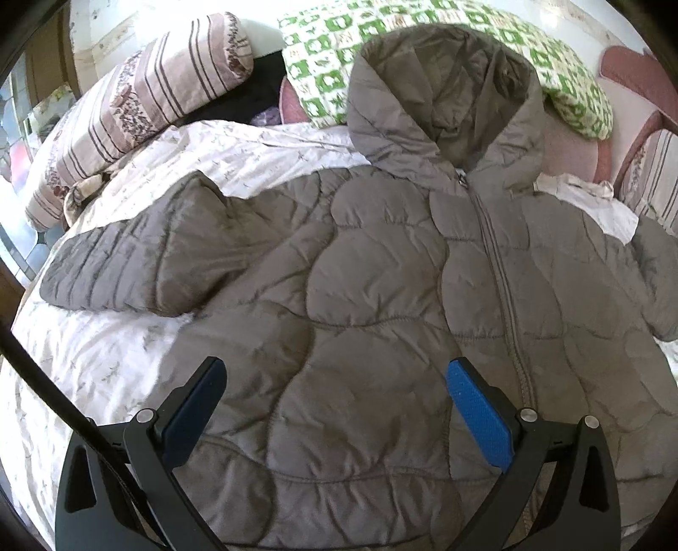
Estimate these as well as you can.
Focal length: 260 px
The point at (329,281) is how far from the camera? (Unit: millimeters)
188 mm
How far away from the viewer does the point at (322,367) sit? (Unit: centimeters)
14.5 cm
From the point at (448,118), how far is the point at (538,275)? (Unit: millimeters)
256 mm
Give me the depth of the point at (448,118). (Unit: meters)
0.298 m
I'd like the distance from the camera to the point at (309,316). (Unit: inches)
6.7 in
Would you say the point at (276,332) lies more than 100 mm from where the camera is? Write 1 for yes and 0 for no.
1
